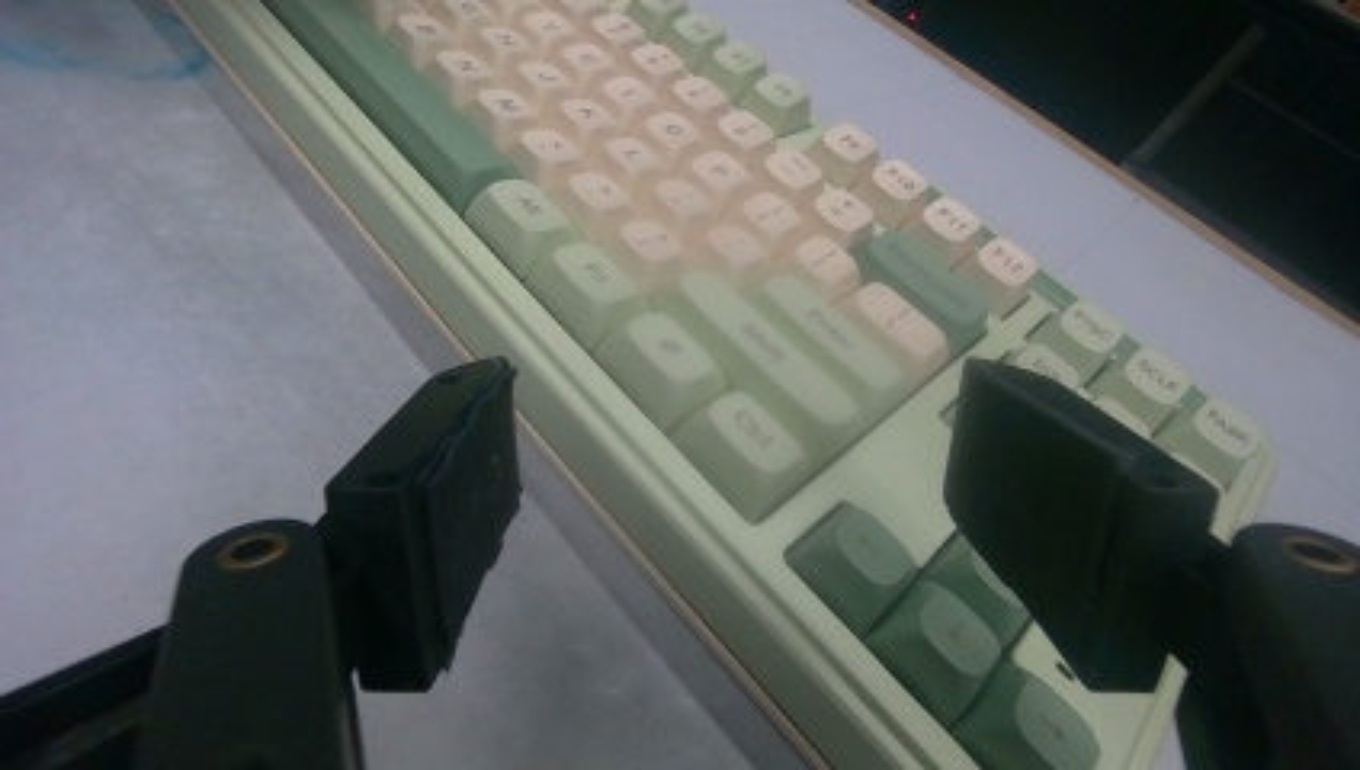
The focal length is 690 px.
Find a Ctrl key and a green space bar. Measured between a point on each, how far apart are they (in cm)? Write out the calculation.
Ctrl key: pixel (742, 450), depth ≈ 12.5 cm
Green space bar: pixel (437, 136), depth ≈ 15.9 cm
Difference across the image ≈ 9.6 cm
Depth difference = 15.9 − 12.5 = 3.4 cm
Total distance = √(difference across the image² + depth difference²) = √(9.6² + 3.4²) = 10.2 cm
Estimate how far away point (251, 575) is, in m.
0.061
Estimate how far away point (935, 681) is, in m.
0.110
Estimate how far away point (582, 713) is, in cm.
11.5
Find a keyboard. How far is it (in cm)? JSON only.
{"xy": [662, 235], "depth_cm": 15.7}
